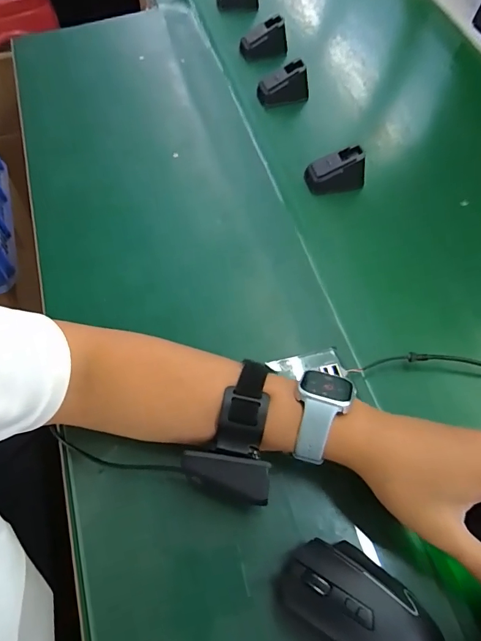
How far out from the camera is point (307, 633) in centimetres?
29.7

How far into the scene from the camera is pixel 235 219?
20.47 inches

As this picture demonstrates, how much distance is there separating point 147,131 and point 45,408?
0.428 meters

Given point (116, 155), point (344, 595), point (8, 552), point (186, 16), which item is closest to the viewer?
point (344, 595)

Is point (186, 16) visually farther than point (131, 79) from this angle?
Yes

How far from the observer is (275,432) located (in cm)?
32.0

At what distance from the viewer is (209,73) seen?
647 millimetres

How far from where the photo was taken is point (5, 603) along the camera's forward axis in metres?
0.311

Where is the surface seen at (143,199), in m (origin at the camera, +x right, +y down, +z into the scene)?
(-0.124, -0.147, 0.527)

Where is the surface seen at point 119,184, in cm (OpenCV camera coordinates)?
(-15.7, -16.8, 53.4)

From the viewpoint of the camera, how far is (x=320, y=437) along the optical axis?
30.8 centimetres

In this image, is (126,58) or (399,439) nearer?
(399,439)

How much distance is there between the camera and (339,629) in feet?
0.899

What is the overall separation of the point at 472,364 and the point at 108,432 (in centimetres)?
35.3

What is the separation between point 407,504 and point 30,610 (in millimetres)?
350

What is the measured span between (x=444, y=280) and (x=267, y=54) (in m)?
0.435

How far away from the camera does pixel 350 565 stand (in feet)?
0.981

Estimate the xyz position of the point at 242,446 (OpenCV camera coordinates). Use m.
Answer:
(0.000, 0.100, 0.317)

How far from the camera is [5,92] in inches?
38.00

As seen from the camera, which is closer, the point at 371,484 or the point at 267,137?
the point at 371,484

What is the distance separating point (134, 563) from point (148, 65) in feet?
2.203

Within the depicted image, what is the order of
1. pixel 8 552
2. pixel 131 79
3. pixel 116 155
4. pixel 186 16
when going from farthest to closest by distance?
pixel 186 16 > pixel 131 79 > pixel 116 155 > pixel 8 552

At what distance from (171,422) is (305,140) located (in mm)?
478
